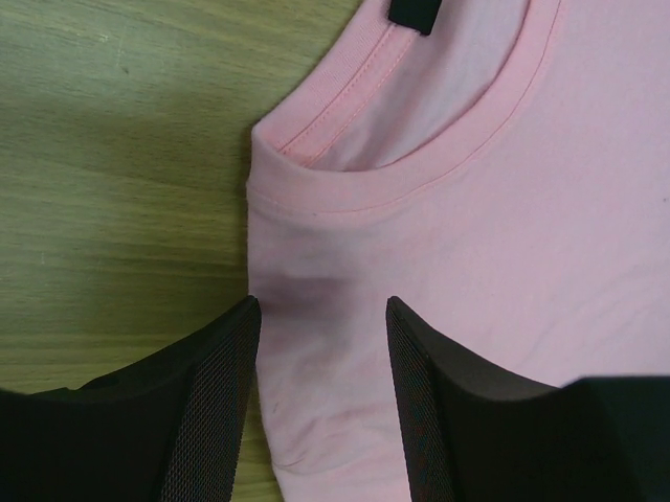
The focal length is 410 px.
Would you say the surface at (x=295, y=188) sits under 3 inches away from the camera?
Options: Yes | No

No

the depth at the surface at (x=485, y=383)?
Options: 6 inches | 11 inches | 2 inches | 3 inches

3 inches

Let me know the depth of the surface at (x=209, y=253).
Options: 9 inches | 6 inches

6 inches

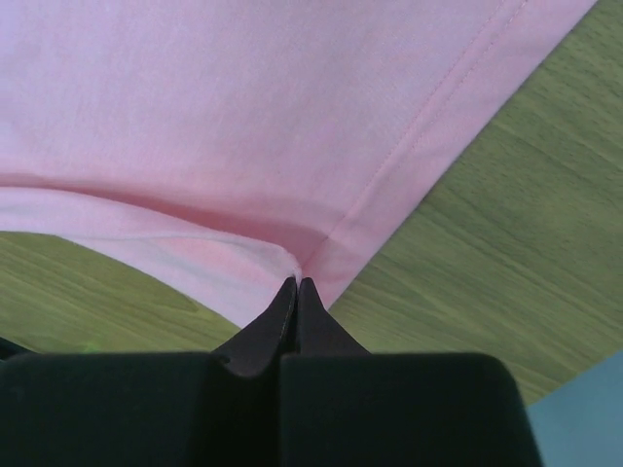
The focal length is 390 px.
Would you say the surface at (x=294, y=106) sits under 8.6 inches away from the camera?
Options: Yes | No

Yes

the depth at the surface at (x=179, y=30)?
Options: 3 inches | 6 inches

6 inches

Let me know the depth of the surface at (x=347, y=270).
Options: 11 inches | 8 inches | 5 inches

8 inches

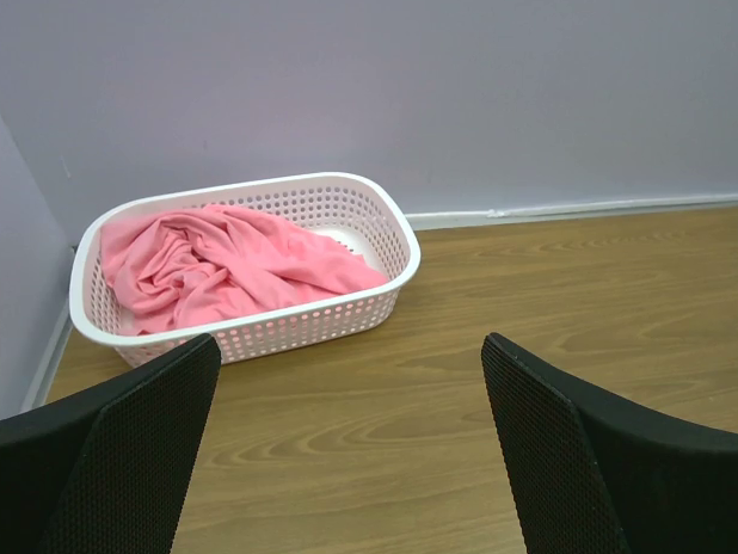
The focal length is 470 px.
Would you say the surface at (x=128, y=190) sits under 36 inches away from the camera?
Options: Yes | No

Yes

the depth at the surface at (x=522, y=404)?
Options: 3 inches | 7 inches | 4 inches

4 inches

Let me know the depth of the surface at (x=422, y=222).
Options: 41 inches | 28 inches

28 inches

